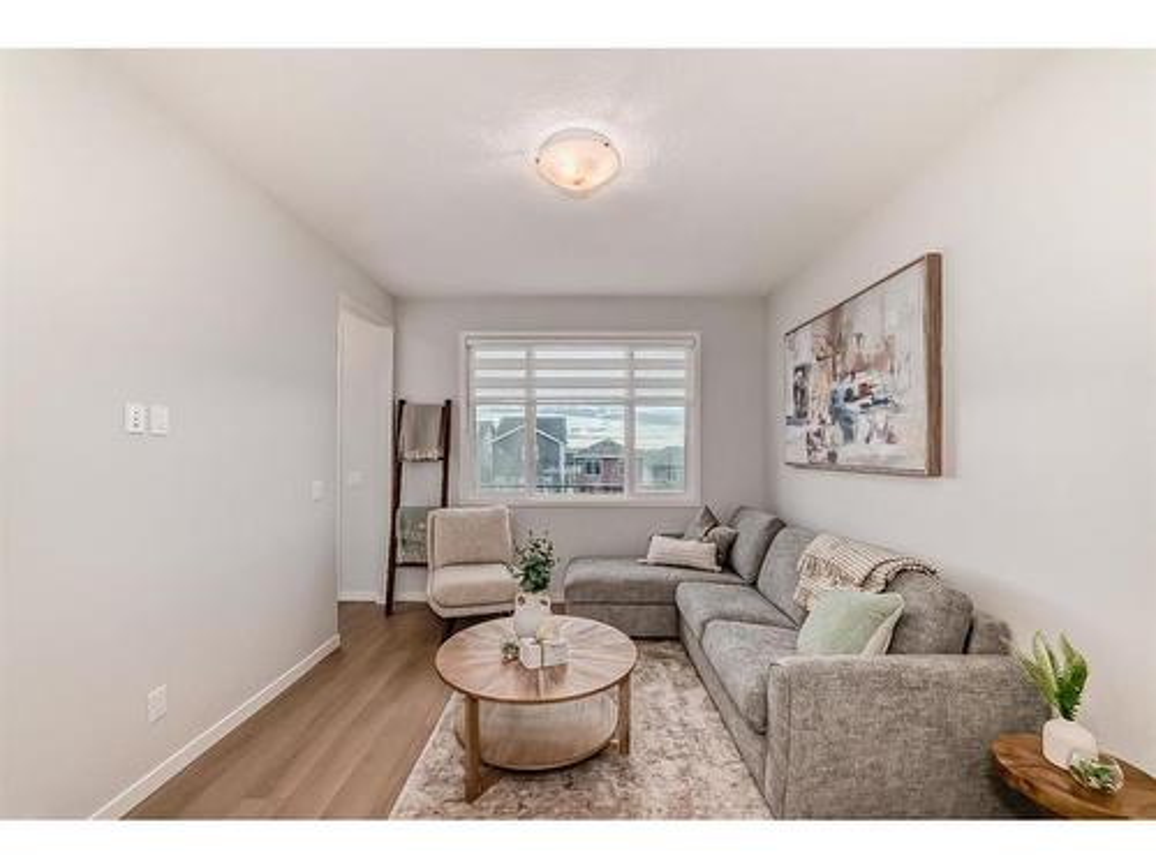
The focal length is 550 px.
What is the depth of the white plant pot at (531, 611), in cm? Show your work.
Endpoints: (531, 592), (531, 637)
Physical size ≈ 19.8 cm
Size in pixels = 637 − 592 = 45 px
Depth = focal length × physical size / size in pixels = 550 × 19.8 / 45 = 242.0 cm
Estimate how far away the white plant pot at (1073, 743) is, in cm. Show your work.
Endpoints: (1041, 744), (1097, 744)
Physical size ≈ 14.4 cm
Size in pixels = 1097 − 1041 = 56 px
Depth = focal length × physical size / size in pixels = 550 × 14.4 / 56 = 141.4 cm
